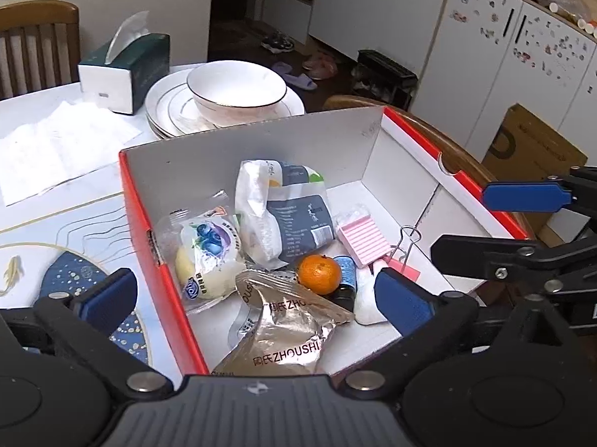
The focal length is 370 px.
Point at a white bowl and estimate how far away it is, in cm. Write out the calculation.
Position in the image: (231, 92)
Edges: (193, 93), (286, 90)
Size in the image = √((286 - 193)² + (93 - 90)²) = 93 px
True size ≈ 10.8 cm
Distance = focal length · true size / size in the image = 370 · 10.8 / 93 = 43.0 cm
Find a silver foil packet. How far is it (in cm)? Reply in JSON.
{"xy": [284, 323], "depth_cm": 23.9}
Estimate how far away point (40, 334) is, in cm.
7.8
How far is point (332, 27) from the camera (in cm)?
236.1
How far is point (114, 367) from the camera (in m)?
0.064
